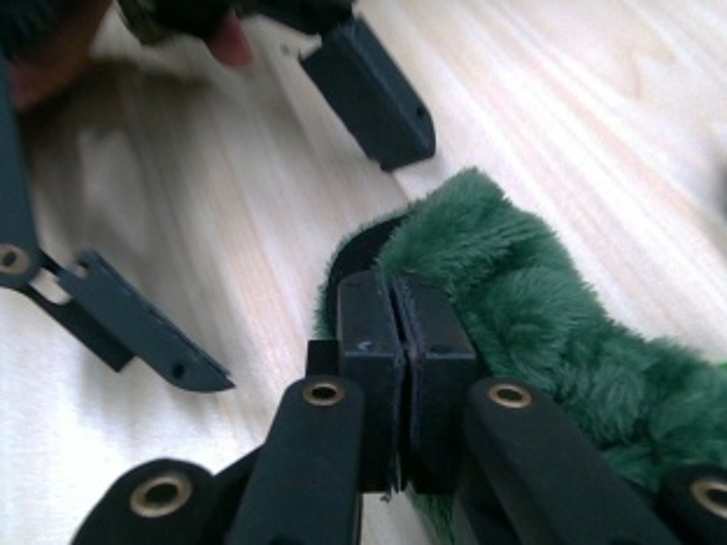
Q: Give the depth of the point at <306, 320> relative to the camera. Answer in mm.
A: 131
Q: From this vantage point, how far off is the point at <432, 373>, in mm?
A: 70
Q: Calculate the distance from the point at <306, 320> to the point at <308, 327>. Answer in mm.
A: 2
